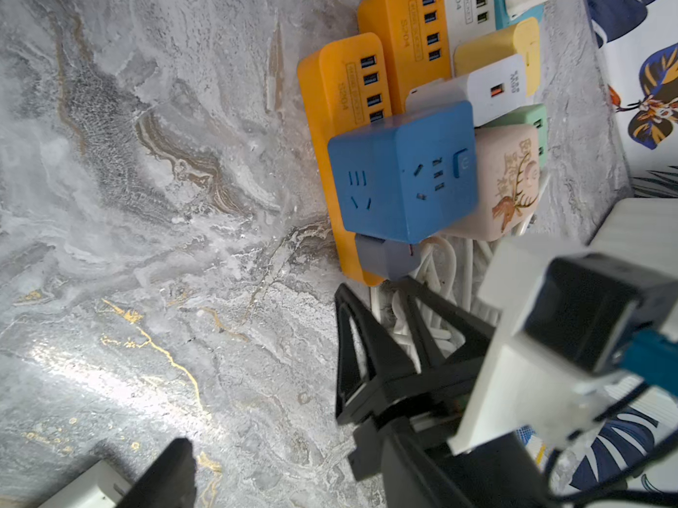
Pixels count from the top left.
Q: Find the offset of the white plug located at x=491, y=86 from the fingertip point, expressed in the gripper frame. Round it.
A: Right by 12 centimetres, up by 9 centimetres, forward by 15 centimetres.
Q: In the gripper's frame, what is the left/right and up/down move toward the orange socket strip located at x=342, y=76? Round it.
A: Right by 3 centimetres, up by 10 centimetres.
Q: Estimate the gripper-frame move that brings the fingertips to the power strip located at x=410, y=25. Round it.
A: Right by 8 centimetres, up by 13 centimetres, forward by 20 centimetres.
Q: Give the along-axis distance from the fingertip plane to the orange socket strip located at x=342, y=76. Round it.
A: 17 centimetres.
